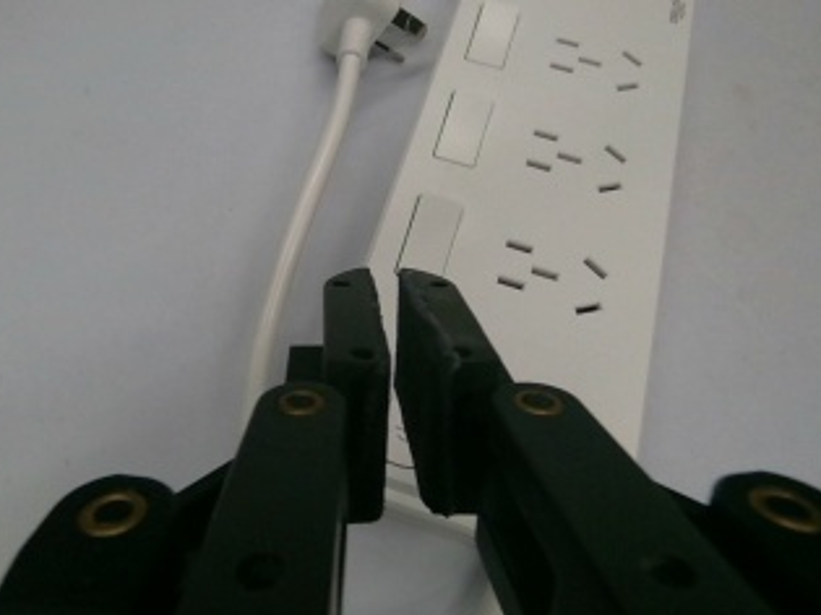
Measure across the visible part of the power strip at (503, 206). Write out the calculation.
Real span ≈ 8.3 cm
Edges: (392, 192), (666, 227)
Apparent span = √((666 − 392)² + (227 − 192)²) = 276 px
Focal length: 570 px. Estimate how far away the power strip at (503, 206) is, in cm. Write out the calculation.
Depth = focal length × real span / apparent span = 570 × 8.3 / 276 = 17.1 cm
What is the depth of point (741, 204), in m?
0.203
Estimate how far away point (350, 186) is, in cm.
20.4
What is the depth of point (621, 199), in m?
0.173
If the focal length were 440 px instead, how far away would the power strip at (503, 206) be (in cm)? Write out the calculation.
Depth = focal length × real span / apparent span = 440 × 8.3 / 276 = 13.2 cm
